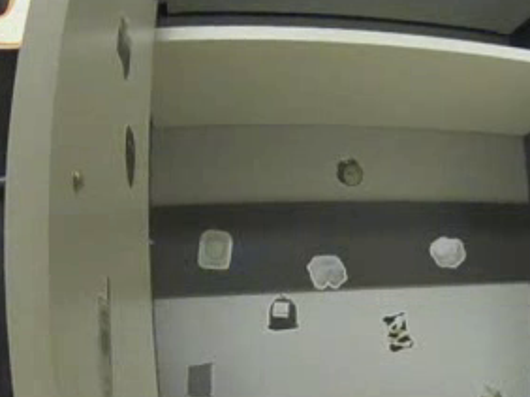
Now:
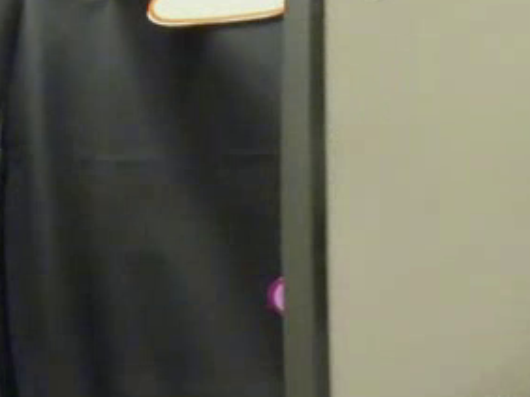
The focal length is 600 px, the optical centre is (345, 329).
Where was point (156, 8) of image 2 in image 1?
out of view
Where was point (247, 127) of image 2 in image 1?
hidden
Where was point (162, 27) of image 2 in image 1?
out of view
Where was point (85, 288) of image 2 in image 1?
out of view
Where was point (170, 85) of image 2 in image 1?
out of view
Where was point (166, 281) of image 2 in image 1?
out of view
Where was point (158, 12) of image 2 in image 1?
out of view
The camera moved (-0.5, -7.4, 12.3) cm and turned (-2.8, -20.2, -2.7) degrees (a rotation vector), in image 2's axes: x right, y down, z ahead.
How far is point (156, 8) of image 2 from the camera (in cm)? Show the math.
In image 1: out of view, so can't triangulate
Estimated depth ≈ 58.2 cm
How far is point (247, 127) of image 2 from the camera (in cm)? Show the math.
In image 1: hidden, so can't triangulate
Estimated depth ≈ 61.9 cm
